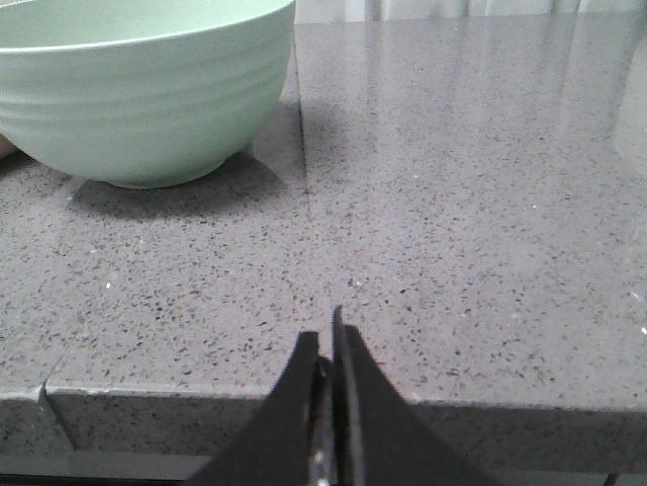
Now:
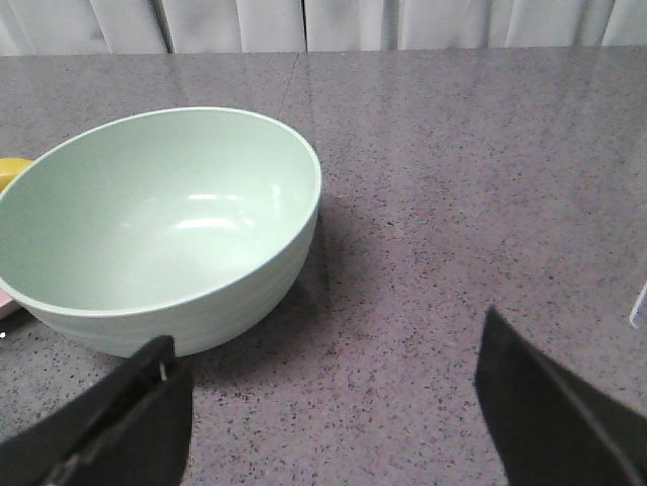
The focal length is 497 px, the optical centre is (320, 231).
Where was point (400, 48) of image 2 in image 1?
[384, 19]
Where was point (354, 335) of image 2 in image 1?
[333, 181]
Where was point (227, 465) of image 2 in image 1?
[187, 268]
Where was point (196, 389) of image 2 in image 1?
[157, 220]
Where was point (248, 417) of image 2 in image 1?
[213, 236]
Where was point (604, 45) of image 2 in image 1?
[580, 12]
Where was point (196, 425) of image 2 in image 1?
[154, 243]
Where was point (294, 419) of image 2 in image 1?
[265, 236]
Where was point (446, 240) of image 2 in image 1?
[431, 121]
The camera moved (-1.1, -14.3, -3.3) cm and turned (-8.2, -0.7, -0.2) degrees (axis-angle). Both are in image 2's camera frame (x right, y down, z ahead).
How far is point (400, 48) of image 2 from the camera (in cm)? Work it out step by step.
Match in image 1: (384, 19)
Lens distortion: small
With the camera's turn undone = (384, 19) rotated by (8.2, 0.7, 0.2) degrees = (396, -71)
Shift in y = -71 - 48 = -119 px
Pixels from centre = -71 - 231 = -302 px
Depth = (focal length × move down - pixels from centre × move ahead) / shift = (497 × (-14.3) - (-302) × (-3.3)) / (-119) = (-7107.1 - 996.6) / (-119) = -8103.7 / (-119) = 68.1 cm
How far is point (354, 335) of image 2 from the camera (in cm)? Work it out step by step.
Match in image 1: (333, 181)
Lens distortion: small
With the camera's turn undone = (333, 181) rotated by (8.2, 0.7, 0.2) degrees = (340, 108)
Shift in y = 108 - 335 = -227 px
Pixels from centre = 108 - 231 = -123 px
Depth = (focal length × move down - pixels from centre × move ahead) / shift = (497 × (-14.3) - (-123) × (-3.3)) / (-227) = (-7107.1 - 405.9) / (-227) = -7513 / (-227) = 33.1 cm
